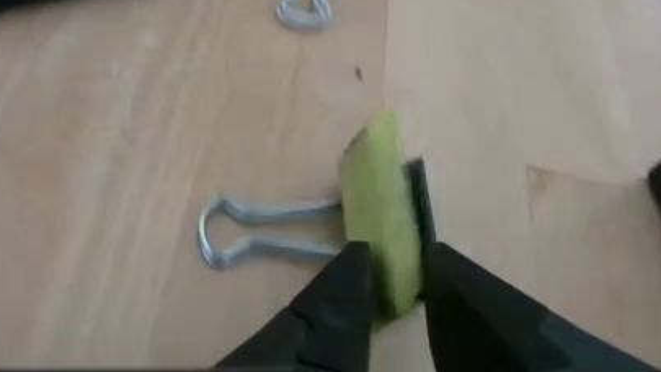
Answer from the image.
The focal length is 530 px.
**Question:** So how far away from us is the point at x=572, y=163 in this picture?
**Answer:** That's 0.165 meters.

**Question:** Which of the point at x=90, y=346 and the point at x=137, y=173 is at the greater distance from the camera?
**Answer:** The point at x=137, y=173 is the more distant one.

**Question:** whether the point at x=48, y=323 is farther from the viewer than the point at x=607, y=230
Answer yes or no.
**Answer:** no

